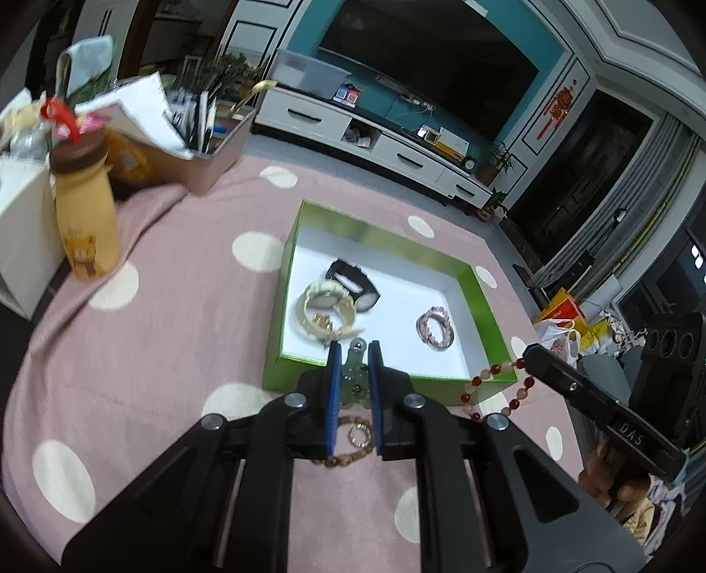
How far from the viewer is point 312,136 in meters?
1.64

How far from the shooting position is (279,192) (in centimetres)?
42.8

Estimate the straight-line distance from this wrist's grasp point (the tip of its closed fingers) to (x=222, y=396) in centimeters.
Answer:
14.2

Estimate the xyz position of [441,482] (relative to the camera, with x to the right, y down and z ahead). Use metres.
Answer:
(0.020, 0.047, 0.047)

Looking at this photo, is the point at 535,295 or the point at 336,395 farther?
the point at 535,295

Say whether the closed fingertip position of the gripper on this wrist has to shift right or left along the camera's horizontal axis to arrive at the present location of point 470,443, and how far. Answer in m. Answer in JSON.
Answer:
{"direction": "right", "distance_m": 0.035}

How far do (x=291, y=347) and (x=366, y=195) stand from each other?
1.318ft

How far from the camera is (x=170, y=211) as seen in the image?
0.29m

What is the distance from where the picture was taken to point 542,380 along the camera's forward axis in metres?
0.14

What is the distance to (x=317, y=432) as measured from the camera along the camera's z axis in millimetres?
70

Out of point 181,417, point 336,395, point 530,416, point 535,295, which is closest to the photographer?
point 336,395

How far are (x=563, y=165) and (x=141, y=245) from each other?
3503 millimetres

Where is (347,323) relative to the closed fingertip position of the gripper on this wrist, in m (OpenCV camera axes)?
(-0.005, 0.014, 0.166)

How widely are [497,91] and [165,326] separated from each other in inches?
101.00

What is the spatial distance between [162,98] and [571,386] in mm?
554

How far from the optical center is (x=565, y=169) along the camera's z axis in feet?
7.24

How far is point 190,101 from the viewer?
0.28 metres

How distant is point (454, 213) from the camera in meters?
2.20

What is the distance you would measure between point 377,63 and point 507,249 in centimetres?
203.9

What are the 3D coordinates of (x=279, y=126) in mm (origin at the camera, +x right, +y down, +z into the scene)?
(-490, -1014, 1548)

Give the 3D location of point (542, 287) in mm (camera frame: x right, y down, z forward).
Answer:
(1694, 69, 2006)

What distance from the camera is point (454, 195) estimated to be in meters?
2.14

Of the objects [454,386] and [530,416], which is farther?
[530,416]

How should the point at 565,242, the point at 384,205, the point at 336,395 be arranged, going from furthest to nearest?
the point at 565,242, the point at 384,205, the point at 336,395

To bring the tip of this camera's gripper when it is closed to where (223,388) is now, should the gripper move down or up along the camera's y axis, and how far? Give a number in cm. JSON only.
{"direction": "down", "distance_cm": 5.8}

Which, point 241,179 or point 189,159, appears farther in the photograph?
point 241,179

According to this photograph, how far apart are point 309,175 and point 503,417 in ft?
1.73
